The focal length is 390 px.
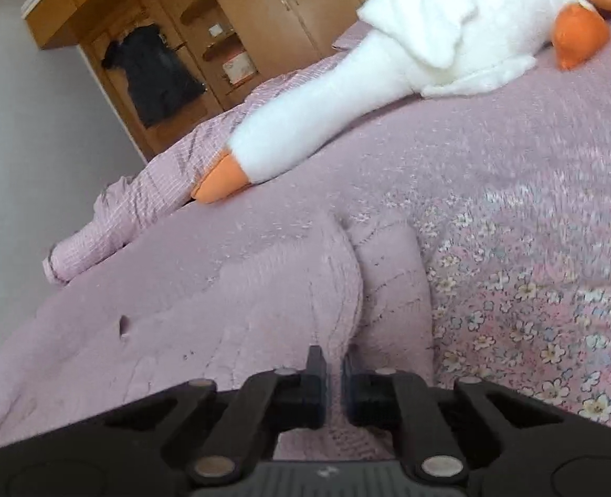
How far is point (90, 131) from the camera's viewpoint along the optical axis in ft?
9.528

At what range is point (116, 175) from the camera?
305.6cm

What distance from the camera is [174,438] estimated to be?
6.5 centimetres

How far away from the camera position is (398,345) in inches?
6.29

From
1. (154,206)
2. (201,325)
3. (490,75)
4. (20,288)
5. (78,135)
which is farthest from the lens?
(78,135)

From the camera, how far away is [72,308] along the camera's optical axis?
677mm

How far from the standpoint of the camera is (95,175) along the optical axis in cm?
280.9

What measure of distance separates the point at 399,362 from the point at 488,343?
0.039 meters

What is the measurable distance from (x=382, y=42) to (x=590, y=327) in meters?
0.616

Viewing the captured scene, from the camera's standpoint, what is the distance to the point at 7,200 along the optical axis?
1.983 metres

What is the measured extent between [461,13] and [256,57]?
2.182m

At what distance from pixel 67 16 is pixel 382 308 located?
3.572 m

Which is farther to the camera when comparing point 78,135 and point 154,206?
point 78,135

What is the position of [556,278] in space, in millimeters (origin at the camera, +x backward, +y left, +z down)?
(-153, -114, 13)

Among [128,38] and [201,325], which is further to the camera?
[128,38]

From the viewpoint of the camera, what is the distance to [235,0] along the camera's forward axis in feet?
7.328

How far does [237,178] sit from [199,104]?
2.892m

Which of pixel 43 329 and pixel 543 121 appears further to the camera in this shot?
pixel 43 329

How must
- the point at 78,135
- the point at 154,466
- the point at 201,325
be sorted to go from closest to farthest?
the point at 154,466
the point at 201,325
the point at 78,135

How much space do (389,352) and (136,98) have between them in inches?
140.16

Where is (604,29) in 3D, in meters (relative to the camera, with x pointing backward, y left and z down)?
(-0.404, -0.455, -0.350)

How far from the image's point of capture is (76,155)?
268.8 cm

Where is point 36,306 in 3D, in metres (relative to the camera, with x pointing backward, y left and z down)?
(-1.958, 1.639, 0.330)
